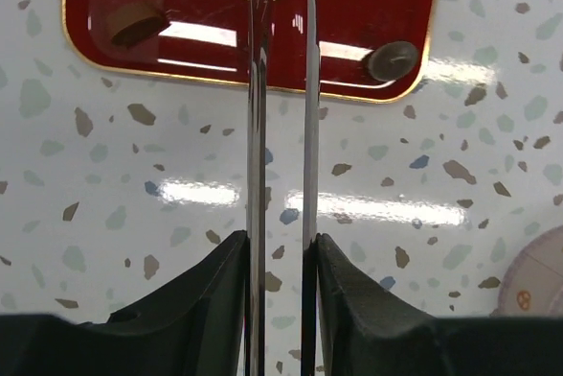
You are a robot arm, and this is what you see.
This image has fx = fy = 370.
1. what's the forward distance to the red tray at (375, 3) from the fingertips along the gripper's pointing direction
Approximately 7.2in
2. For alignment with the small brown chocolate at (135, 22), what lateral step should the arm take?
3.7in left
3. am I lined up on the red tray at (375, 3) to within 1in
No
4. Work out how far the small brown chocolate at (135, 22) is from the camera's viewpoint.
Approximately 9.1in
